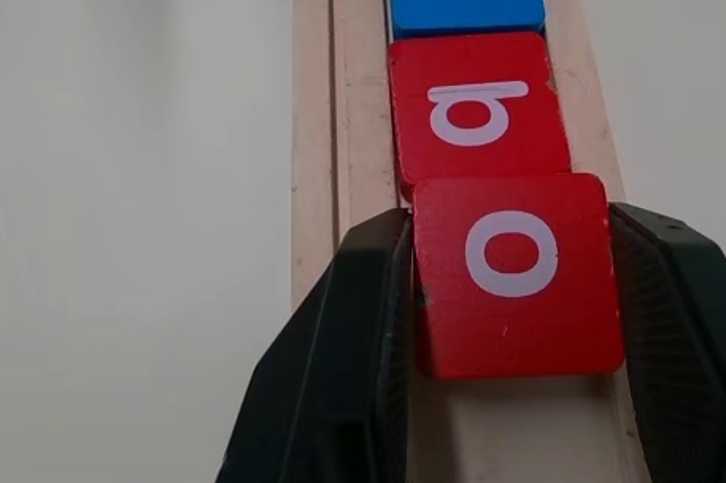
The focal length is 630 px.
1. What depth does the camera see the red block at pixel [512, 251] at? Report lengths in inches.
Looks like 3.5 inches.
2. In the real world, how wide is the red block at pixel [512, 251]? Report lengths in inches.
roughly 1.1 inches
